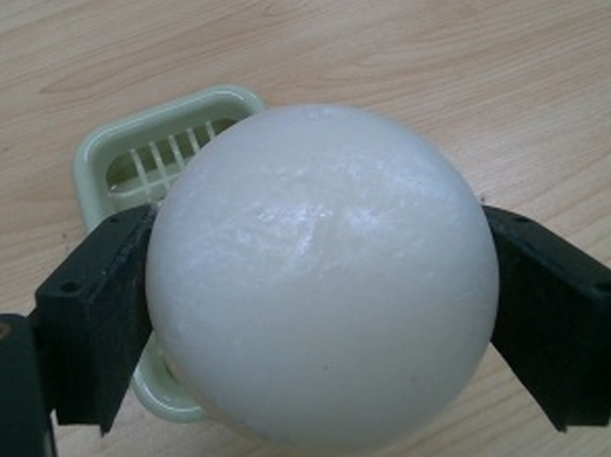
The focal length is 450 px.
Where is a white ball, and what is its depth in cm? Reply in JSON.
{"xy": [323, 285], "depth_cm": 7.0}
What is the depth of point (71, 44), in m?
0.24
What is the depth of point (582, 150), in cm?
21.6
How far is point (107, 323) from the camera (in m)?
0.07
